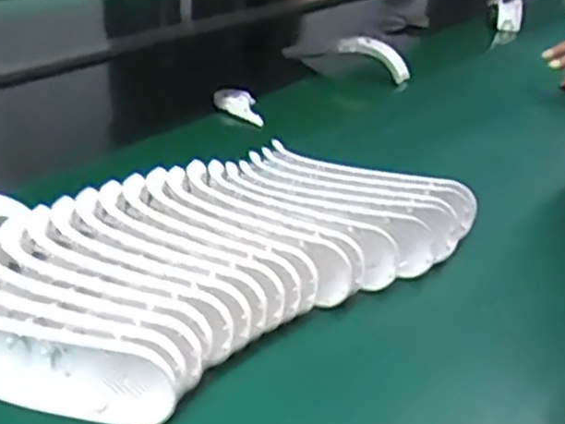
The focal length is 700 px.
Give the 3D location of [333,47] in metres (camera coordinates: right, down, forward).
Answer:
(0.075, -0.241, 1.046)

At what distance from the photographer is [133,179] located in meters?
0.588

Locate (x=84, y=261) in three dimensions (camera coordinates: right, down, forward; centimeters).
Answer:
(-13.3, 3.4, 46.9)

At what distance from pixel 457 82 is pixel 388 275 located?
61.4cm

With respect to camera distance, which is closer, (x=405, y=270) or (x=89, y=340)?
(x=89, y=340)

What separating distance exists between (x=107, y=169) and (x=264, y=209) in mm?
935

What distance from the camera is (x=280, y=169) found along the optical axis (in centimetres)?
61.7

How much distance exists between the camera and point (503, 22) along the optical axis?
130.0 centimetres

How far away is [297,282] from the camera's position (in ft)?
1.583

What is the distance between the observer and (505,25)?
1.302m

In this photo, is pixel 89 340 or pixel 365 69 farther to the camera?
pixel 365 69

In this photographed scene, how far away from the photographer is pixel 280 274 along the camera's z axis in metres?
0.477

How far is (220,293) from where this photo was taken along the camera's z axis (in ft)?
1.451

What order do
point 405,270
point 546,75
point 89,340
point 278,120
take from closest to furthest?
point 89,340
point 405,270
point 546,75
point 278,120

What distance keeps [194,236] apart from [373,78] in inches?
25.27

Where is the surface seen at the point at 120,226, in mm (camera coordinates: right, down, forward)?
(-119, 11, 513)

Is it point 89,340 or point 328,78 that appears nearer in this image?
point 89,340

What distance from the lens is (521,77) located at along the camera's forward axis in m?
0.978

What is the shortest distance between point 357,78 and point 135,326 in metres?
0.781

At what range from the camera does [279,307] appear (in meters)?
0.473

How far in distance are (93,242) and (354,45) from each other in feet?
2.119

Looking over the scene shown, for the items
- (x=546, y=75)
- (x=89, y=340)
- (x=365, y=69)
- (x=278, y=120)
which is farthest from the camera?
(x=278, y=120)

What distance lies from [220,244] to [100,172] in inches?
38.51
